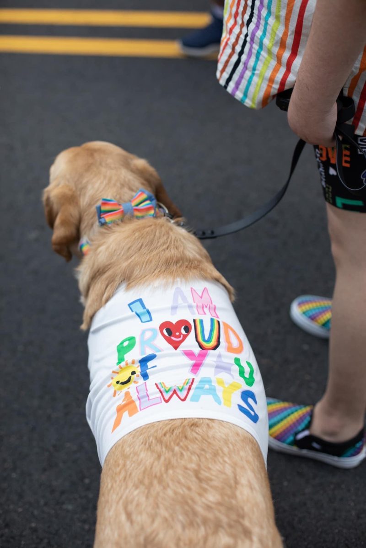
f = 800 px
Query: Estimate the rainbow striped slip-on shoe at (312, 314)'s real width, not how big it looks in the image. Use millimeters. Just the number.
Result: 96
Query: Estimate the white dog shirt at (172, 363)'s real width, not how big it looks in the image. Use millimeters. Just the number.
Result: 234
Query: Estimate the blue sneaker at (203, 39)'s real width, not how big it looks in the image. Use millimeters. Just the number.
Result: 87
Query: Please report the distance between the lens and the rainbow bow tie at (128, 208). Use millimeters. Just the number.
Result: 1292
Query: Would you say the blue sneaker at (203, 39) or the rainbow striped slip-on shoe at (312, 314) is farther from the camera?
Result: blue sneaker
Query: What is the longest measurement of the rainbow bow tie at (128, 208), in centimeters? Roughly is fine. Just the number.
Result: 10
